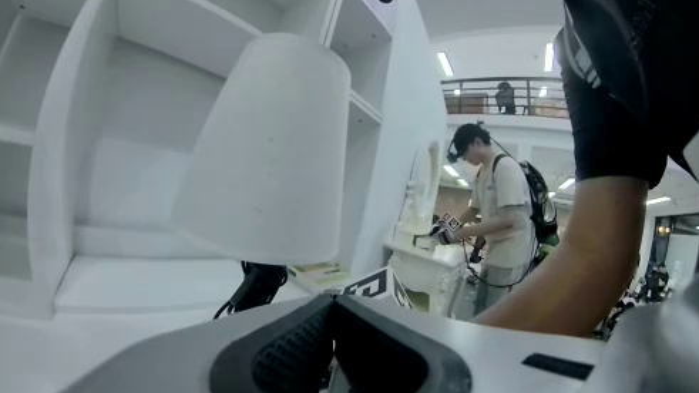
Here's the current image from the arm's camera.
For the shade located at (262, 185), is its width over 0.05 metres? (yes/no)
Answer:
Yes
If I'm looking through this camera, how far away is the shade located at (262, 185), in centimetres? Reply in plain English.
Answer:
In camera coordinates, the shade located at (262, 185) has a depth of 13.5 centimetres.
